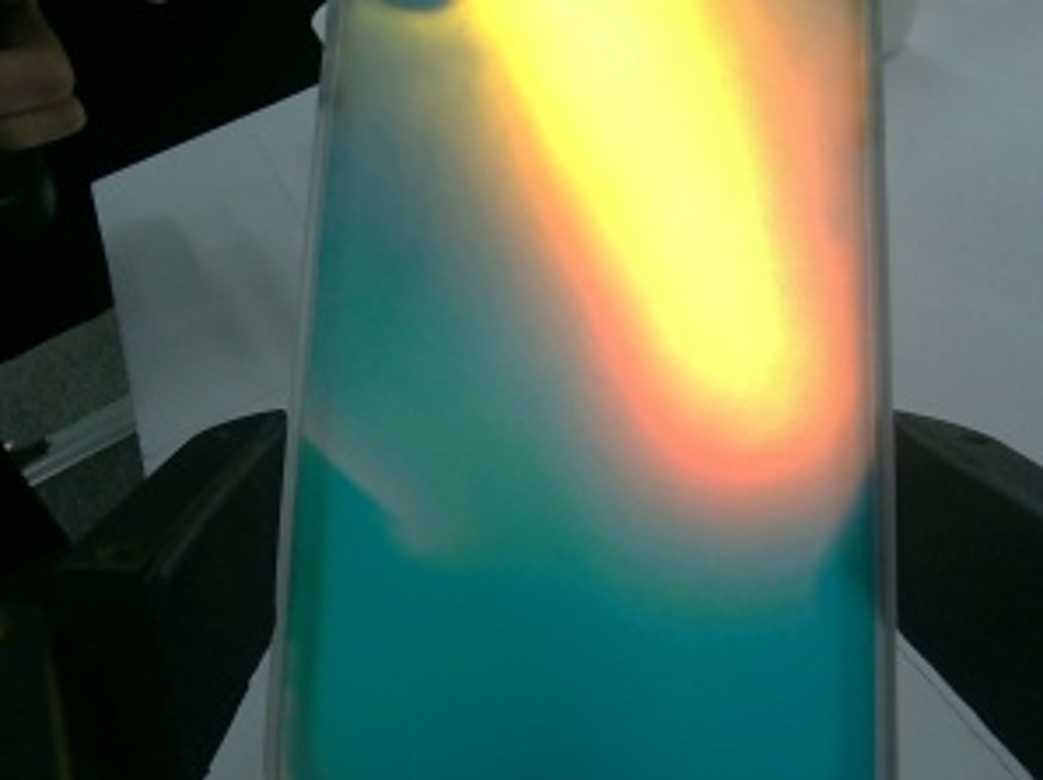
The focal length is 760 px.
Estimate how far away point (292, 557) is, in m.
0.08
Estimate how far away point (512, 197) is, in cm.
8.6
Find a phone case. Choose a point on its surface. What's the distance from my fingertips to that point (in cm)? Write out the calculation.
Where the fingertips would meet: pixel (569, 463), depth ≈ 11.2 cm
Phone case: pixel (586, 641), depth ≈ 8.1 cm
Ahead = object depth − fingertip depth = 8.1 − 11.2 = -3.1 cm
Right of the fingertips ≈ -0.1 cm
Down from the fingertips ≈ 1.7 cm
Total distance = √(ahead² + right² + down²) = √((-3.1)² + (-0.1)² + 1.7²) = 3.5 cm
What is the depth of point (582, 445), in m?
0.08
